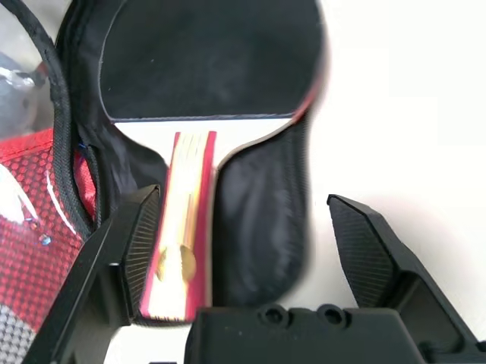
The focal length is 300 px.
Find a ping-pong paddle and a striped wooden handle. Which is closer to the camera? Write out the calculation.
Ping-pong paddle: at (205, 77), depth ≈ 19.0 cm
Striped wooden handle: at (178, 286), depth ≈ 15.1 cm
Comparison: 15.1 < 19.0
Closer to the camera: striped wooden handle
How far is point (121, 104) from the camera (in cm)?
19.2
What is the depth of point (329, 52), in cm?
18.2
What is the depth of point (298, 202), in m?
0.172
